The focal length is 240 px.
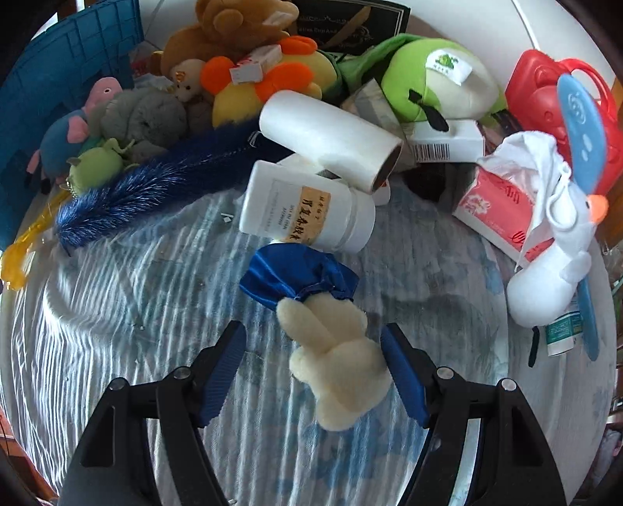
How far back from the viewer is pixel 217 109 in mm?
183

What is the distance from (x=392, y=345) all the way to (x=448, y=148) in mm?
157

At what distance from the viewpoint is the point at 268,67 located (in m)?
0.148

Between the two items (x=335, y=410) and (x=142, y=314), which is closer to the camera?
(x=335, y=410)

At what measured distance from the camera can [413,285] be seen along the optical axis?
0.544 feet

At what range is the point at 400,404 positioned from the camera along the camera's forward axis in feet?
0.419

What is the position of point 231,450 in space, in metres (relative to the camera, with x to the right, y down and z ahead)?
(-0.050, 0.117, 0.109)

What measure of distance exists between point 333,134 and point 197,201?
126mm

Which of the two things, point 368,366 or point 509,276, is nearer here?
point 368,366

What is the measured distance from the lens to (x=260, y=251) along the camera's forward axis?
5.05 inches

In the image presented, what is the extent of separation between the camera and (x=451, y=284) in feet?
0.548

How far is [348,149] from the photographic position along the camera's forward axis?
5.37 inches

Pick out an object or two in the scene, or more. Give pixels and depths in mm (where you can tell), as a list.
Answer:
- red case (545, 93)
- white pill bottle (307, 212): 129 mm
- green frog (436, 85): 133 mm
- white roll (331, 138): 140 mm
- white goose (557, 264)
- small cream plush rabbit (335, 358): 101 mm

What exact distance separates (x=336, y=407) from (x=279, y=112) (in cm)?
18.4

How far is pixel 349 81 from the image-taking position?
0.210m

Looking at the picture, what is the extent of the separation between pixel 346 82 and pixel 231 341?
28.0cm

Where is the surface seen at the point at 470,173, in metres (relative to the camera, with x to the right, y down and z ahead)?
(0.138, -0.078, 0.162)

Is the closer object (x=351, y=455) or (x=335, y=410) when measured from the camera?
(x=335, y=410)
